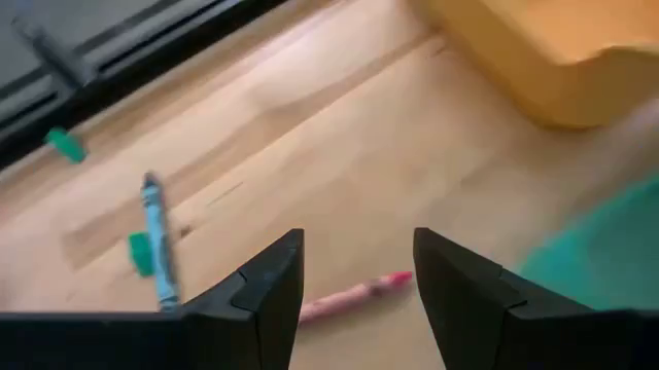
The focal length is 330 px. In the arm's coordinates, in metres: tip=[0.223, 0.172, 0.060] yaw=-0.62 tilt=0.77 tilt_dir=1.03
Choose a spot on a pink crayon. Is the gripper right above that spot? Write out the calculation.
Pink crayon: pixel (355, 293)
Going straight down, the gripper lands at: (362, 279)
Offset right in the picture ≈ -0.003 m
Offset up in the picture ≈ -0.007 m
Picture right, in the arm's axes = (cos(yaw), sin(yaw)) = (cos(-0.62), sin(-0.62)) = (0.814, -0.581)
Picture up, in the arm's axes = (-sin(yaw), cos(yaw)) = (0.581, 0.814)
Move = offset right × picture right + offset up × picture up = -0.003 × (0.814, -0.581) + (-0.007) × (0.581, 0.814) = (-0.007, -0.004) m
Goal = tip + move = (0.223, 0.172) + (-0.007, -0.004) = (0.216, 0.168) m
Distance to move = √((-0.007)² + (-0.004)²) = 0.008 m
Lined up (within 0.02 m)? 0.008 < 0.02, so yes
